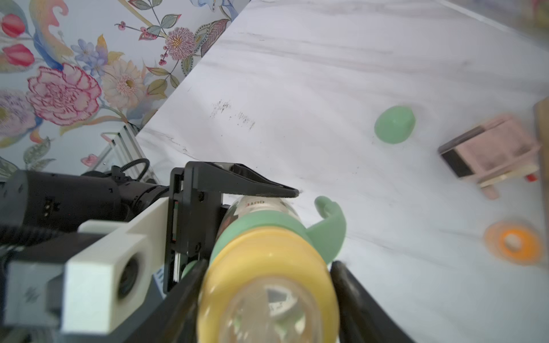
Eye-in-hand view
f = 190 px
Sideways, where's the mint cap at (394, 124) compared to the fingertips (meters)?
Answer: right 0.207 m
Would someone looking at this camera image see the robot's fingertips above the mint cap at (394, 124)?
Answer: no
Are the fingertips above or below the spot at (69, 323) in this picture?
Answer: above
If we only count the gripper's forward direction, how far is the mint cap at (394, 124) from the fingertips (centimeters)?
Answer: 25.2 cm
